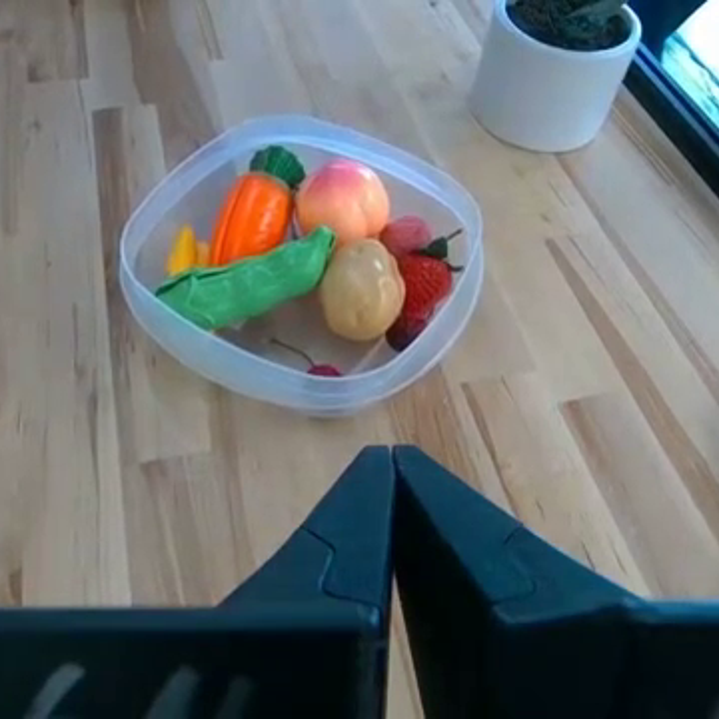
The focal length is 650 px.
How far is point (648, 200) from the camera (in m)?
0.463
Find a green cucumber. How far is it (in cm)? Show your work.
Position in the image: (246, 284)
Edges: (170, 311), (328, 261)
Apparent span = √((328 − 170)² + (311 − 261)²) = 166 px
Actual span ≈ 8.7 cm
Depth = focal length × actual span ÷ apparent span = 650 × 8.7 ÷ 166 = 34.1 cm
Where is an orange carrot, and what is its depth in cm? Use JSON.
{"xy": [250, 210], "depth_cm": 35.3}
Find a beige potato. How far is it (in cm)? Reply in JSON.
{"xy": [362, 286], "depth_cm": 33.8}
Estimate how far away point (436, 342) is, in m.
0.341
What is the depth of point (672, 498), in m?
0.326
